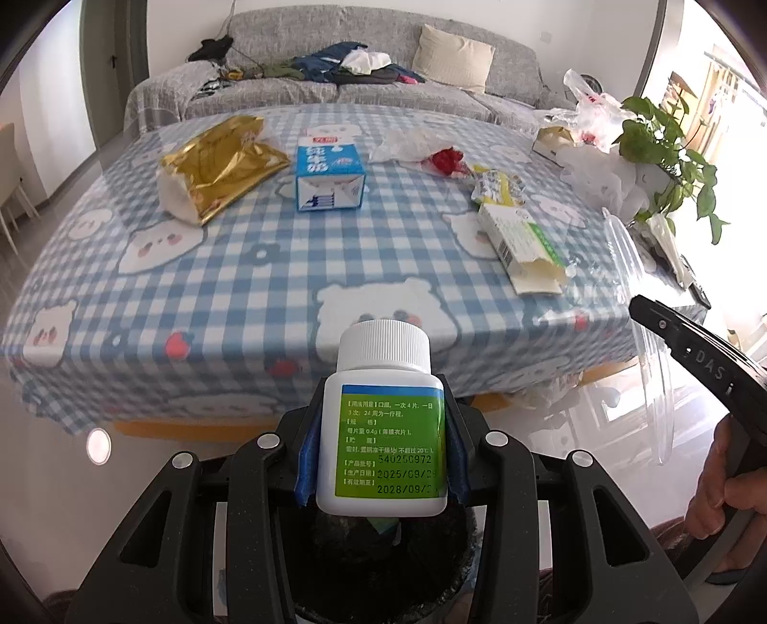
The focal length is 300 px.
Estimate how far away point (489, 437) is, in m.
0.074
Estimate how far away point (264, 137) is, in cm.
30.1
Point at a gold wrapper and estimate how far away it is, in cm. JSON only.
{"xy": [222, 163], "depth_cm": 27.5}
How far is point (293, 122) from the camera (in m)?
0.439
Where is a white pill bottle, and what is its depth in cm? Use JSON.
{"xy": [382, 436], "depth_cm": 8.2}
